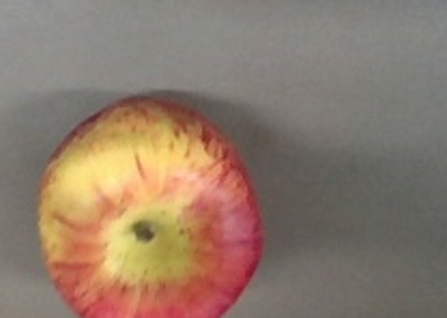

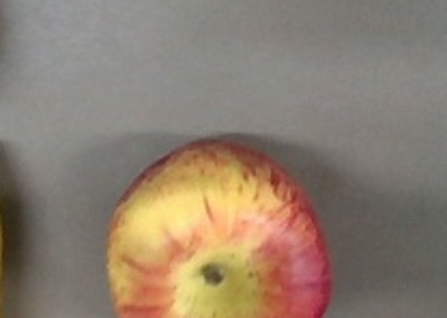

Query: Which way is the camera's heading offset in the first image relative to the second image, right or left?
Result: right
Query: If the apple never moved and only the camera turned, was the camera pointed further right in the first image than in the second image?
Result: yes
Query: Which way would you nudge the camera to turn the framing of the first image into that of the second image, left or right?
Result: left
